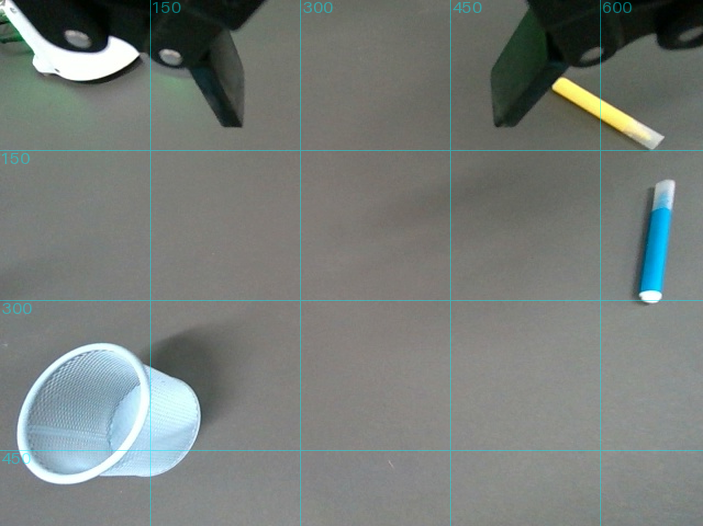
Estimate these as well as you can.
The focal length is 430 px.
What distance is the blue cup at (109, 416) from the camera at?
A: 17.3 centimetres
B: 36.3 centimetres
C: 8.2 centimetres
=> B
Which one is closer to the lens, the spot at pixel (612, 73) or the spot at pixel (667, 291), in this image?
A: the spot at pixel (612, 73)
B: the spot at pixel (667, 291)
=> B
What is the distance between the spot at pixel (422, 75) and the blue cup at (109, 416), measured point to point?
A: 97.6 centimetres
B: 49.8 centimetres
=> B
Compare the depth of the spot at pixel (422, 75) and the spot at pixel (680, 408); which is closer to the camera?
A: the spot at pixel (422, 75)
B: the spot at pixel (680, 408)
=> B
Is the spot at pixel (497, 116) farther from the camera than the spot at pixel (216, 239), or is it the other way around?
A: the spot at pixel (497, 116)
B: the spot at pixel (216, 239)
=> B
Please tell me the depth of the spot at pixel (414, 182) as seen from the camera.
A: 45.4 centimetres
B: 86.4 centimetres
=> A
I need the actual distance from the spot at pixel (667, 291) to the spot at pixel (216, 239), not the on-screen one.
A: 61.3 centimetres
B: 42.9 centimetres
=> B
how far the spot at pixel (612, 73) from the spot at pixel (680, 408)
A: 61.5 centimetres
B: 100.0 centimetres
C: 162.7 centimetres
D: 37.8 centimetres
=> D
